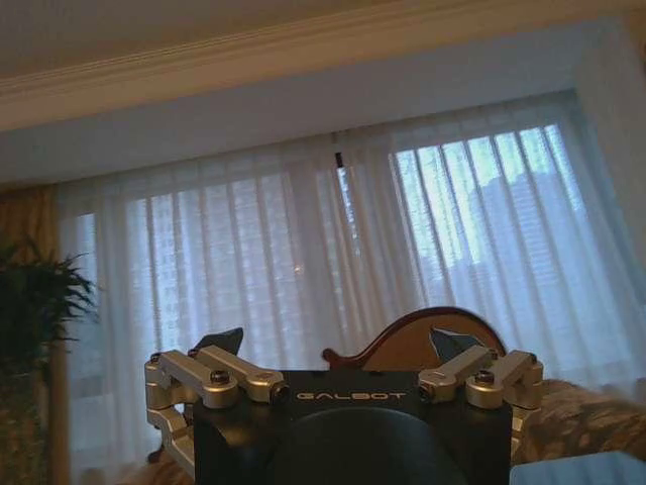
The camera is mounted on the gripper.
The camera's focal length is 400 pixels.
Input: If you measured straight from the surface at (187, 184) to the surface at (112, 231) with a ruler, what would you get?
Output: 0.59 m.
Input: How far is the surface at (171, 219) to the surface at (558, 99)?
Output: 2.68 m.
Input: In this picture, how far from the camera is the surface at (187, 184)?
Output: 2.65 m.
